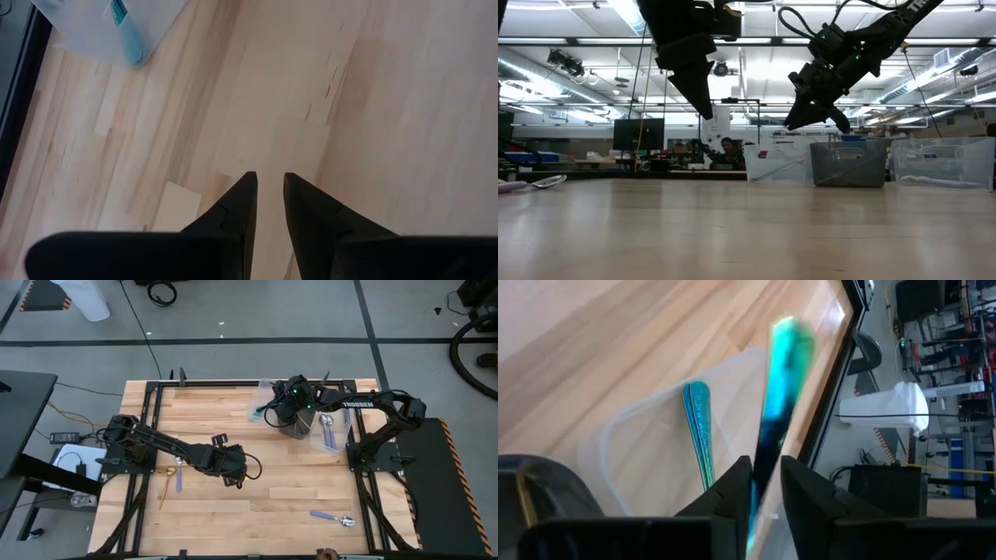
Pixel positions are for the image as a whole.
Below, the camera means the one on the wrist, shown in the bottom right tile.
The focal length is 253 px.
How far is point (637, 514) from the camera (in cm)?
18.9
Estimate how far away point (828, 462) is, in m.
2.05
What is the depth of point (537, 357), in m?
0.15
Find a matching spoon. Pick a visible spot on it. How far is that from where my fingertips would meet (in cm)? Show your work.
Where the fingertips would meet: pixel (769, 464), depth ≈ 10.9 cm
Matching spoon: pixel (699, 420), depth ≈ 21.0 cm
Ahead = object depth - fingertip depth = 21.0 - 10.9 = 10.1 cm
Right of the fingertips ≈ -4.9 cm
Down from the fingertips ≈ -2.0 cm
Total distance = √(ahead² + right² + down²) = √(10.1² + (-4.9)² + (-2.0)²) = 11.4 cm
